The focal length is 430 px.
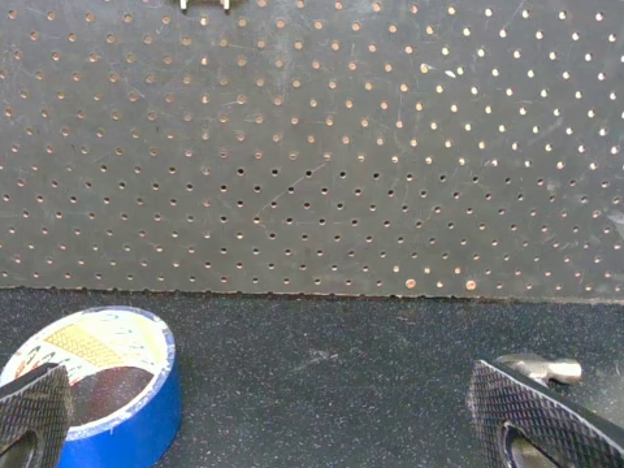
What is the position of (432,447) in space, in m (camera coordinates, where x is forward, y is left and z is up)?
(0.250, -0.068, -0.123)

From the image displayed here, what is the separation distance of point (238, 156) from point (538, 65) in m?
0.22

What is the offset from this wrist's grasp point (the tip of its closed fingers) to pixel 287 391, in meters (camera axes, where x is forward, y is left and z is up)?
(0.174, 0.006, -0.070)

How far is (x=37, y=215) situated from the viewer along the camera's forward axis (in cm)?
31.2

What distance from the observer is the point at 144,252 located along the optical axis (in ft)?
1.09

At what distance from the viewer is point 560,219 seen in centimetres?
35.4

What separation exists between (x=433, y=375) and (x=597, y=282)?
7.18 inches

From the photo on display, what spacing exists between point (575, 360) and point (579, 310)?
8.4cm

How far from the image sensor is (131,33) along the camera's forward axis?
27.6 centimetres

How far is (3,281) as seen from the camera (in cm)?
32.9

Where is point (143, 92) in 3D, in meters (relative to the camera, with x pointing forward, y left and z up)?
(0.289, 0.118, 0.099)

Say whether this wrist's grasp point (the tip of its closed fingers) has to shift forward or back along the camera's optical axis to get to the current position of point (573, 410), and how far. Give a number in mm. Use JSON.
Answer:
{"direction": "back", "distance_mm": 23}

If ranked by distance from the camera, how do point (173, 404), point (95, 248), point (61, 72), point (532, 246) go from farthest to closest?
1. point (532, 246)
2. point (95, 248)
3. point (61, 72)
4. point (173, 404)

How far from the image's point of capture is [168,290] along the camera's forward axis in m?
0.34

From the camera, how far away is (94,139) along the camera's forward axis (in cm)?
29.7

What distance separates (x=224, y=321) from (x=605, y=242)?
311 mm

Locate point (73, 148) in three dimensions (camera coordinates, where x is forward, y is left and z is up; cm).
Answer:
(29.8, 17.6, 6.3)

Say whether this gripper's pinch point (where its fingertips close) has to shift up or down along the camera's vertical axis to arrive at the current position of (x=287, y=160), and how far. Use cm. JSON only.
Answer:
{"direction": "up", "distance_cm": 8.6}

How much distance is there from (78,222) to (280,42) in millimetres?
204

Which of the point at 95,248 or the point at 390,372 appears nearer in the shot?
the point at 390,372

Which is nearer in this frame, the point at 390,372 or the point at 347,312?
the point at 390,372

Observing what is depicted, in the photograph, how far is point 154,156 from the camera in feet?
1.00

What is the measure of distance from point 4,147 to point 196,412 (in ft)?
0.78

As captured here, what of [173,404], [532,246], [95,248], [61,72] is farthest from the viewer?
[532,246]

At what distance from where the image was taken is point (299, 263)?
345 millimetres

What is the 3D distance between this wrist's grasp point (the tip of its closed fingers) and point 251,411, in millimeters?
179

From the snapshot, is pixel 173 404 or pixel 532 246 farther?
pixel 532 246
